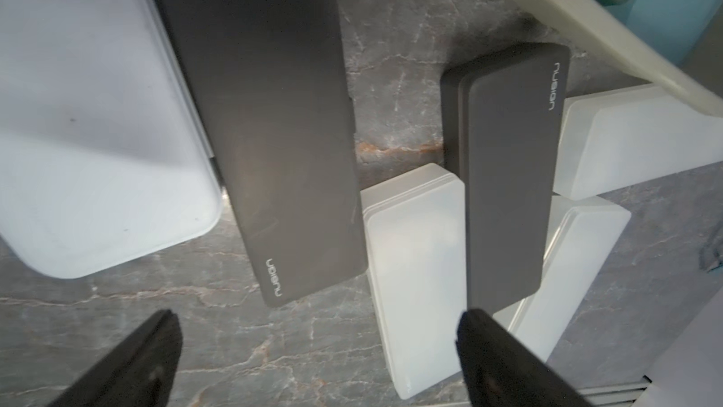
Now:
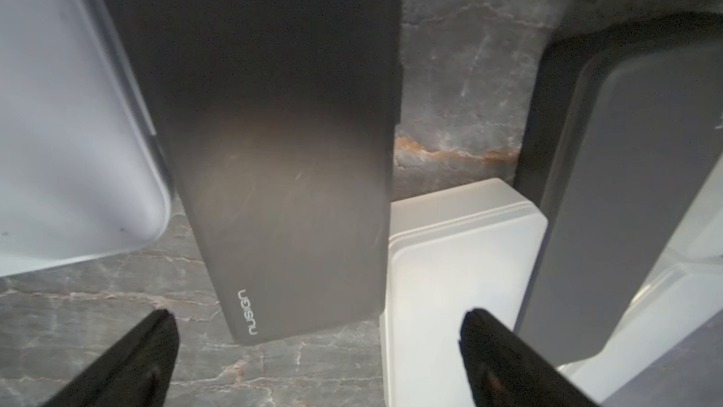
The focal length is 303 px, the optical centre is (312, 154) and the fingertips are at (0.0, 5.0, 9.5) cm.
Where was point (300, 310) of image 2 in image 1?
[310, 272]
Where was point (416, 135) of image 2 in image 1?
[371, 140]
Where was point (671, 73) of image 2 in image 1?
[508, 80]
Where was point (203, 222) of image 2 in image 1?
[243, 210]
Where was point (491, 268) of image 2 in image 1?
[436, 222]
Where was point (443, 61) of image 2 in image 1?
[379, 91]
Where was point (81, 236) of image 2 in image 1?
[169, 225]
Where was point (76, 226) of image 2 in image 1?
[166, 216]
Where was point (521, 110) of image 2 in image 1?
[436, 115]
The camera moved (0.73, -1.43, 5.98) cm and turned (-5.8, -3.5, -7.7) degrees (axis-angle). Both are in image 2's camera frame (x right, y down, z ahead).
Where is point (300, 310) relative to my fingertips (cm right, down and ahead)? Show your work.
In image 1: (310, 272)
Lens distortion: small
Without the rotation = (310, 272) rotated by (5.8, 3.5, 7.7) degrees = (315, 238)
Shift in y = 238 - 310 = -72 px
Pixels from centre = 238 - 154 = 84 px
Depth = (focal length * move down - pixels from centre * move ahead) / shift = (303 * (-1.43) - 84 * 5.98) / (-72) = (-433.29 - 502.32) / (-72) = -935.61 / (-72) = 13.0 cm
Right of the camera ≈ -0.5 cm
Down from the camera ≈ 6.3 cm
From the fingertips = (right, down, depth) - fingertips = (-0.5, 6.3, 13.0) - (0.0, 5.0, 9.5) = (-0.5, 1.3, 3.5) cm
Would closing now pinch that exact spot? no
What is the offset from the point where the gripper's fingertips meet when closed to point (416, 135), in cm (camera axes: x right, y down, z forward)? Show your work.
In image 1: (371, 140)
Lens distortion: small, but non-square pixels can throw off triangulation
Depth ≈ 12.7 cm
Right of the camera = (x - centre x) * depth / focal length = (416 - 312) * 12.7 / 303 = 4.4 cm
Down from the camera = (y - centre y) * depth / focal length = (135 - 154) * 12.7 / 303 = -0.8 cm
From the fingertips = (right, down, depth) - fingertips = (4.4, -0.8, 12.7) - (0.0, 5.0, 9.5) = (4.4, -5.8, 3.2) cm
Would closing now pinch that exact spot? no
